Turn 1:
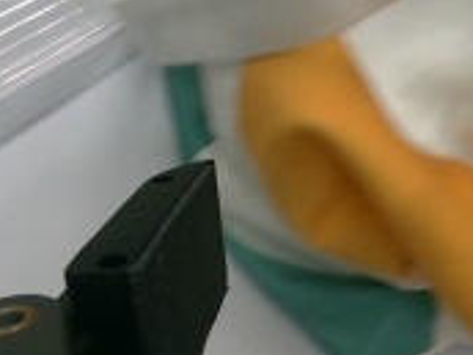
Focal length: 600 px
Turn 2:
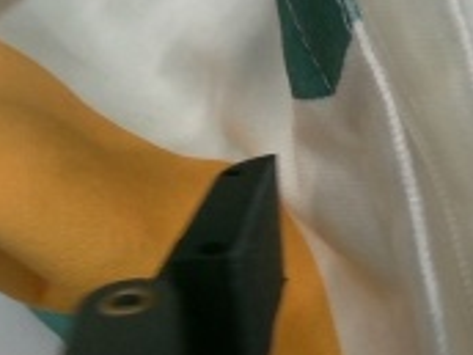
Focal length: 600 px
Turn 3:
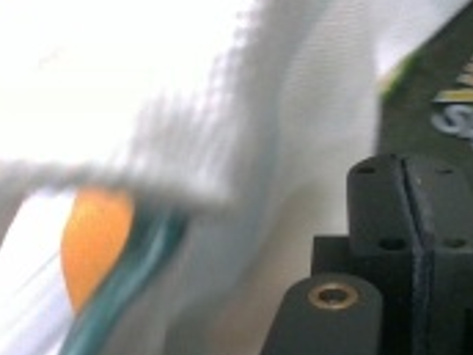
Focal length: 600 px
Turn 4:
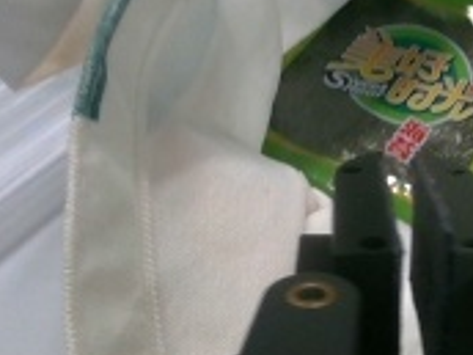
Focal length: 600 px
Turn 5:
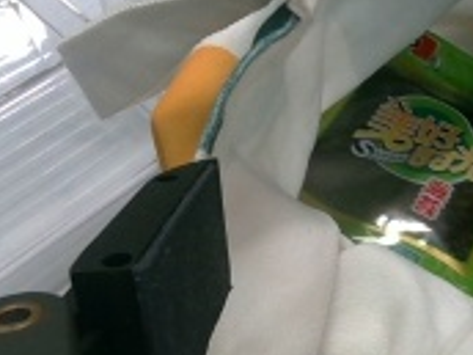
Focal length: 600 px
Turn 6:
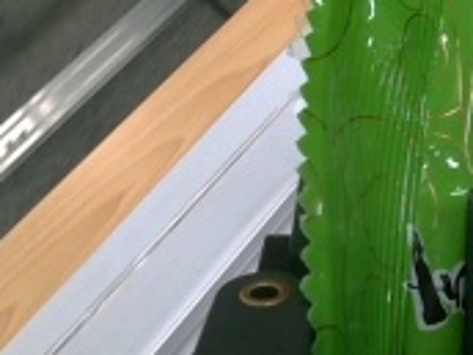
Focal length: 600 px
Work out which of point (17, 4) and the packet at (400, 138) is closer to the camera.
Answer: the packet at (400, 138)
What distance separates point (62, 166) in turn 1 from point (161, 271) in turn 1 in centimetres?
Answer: approx. 18.8 cm
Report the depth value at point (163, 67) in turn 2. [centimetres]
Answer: approx. 20.9 cm
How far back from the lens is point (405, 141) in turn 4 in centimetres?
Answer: approx. 21.0 cm
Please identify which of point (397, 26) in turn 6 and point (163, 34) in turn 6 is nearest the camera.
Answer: point (397, 26) in turn 6
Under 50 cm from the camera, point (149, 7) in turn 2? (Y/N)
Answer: Y
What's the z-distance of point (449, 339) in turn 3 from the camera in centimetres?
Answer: approx. 8.1 cm
